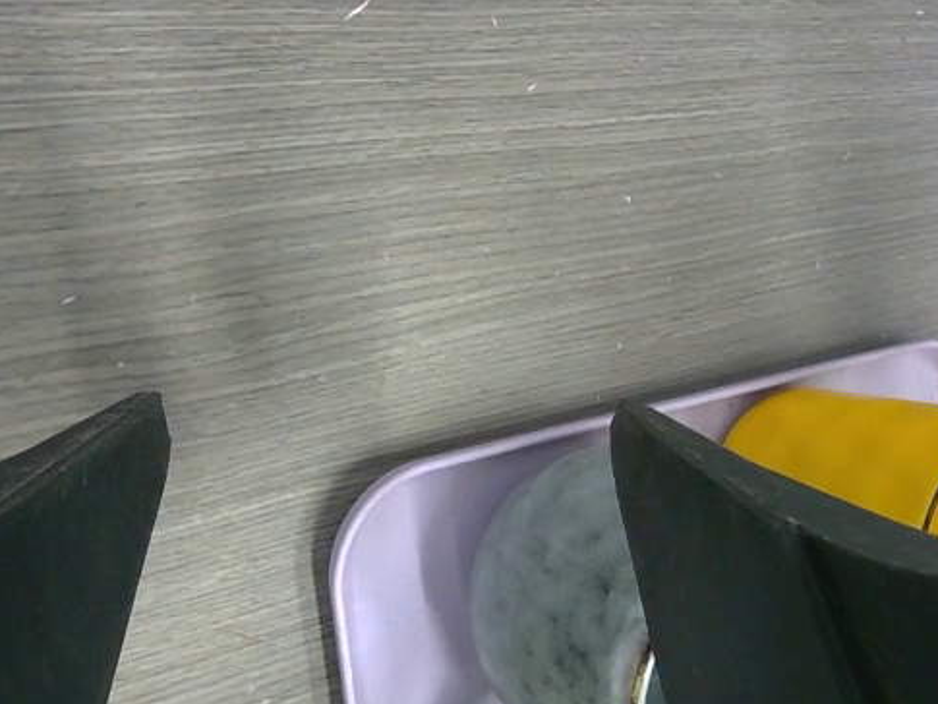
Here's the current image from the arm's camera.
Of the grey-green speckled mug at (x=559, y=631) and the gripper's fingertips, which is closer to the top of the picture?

the gripper's fingertips

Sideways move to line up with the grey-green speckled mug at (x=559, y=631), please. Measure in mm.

right by 43

